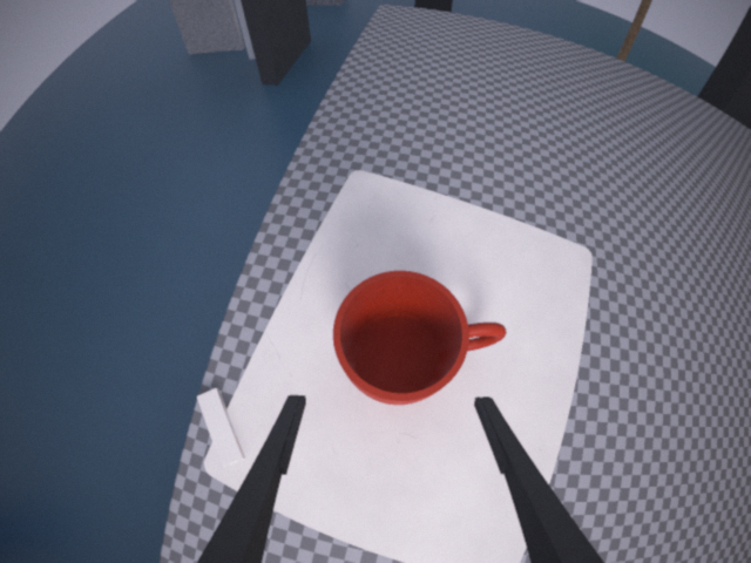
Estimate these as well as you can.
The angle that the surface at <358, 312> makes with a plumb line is 3 deg.
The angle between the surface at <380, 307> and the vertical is 6 deg.
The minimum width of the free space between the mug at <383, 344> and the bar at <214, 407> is 0.11 metres.
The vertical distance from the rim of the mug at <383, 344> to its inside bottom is 0.07 metres.
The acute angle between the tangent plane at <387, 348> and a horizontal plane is 0 deg.
